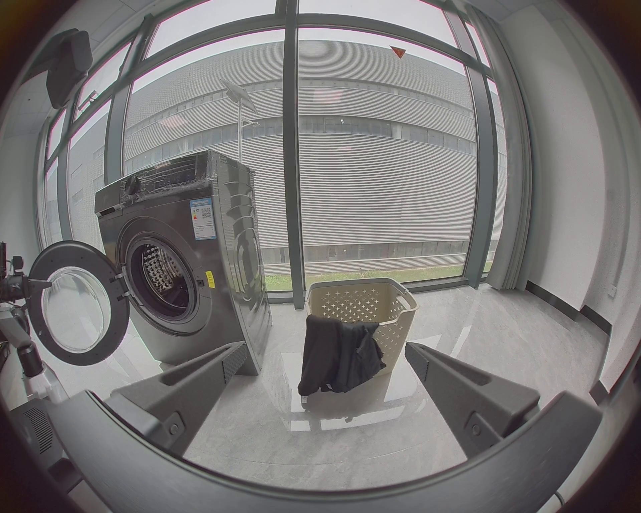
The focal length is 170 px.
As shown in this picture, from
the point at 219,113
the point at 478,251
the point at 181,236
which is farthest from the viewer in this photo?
the point at 478,251

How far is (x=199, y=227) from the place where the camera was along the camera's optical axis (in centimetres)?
40.9

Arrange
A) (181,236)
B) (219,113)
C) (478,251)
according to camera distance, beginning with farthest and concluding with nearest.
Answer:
(478,251) > (219,113) > (181,236)

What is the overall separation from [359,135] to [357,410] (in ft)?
4.549

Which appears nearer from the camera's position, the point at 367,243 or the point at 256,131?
the point at 256,131

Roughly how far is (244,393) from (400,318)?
0.658 meters

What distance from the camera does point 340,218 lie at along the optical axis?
43.23 inches

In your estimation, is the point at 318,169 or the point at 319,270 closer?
the point at 318,169

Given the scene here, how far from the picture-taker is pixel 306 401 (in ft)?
1.657

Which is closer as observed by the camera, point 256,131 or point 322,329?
point 322,329

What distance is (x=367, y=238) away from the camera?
45.35 inches

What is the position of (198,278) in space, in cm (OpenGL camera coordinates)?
(-37.7, -6.9, -46.6)

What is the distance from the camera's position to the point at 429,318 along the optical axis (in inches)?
36.97

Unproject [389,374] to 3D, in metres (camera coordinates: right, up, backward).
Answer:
(0.289, -0.501, -0.618)

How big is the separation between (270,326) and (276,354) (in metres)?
0.181

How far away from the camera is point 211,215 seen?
0.404 metres

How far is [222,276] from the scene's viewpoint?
46.1 cm

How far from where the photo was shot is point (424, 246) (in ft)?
3.959

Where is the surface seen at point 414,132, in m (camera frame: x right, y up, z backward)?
(0.637, 0.844, -0.934)

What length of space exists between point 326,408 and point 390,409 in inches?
9.23

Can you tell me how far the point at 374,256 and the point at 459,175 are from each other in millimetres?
948

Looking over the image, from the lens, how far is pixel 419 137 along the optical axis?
948 millimetres

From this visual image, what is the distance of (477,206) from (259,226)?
1704 mm
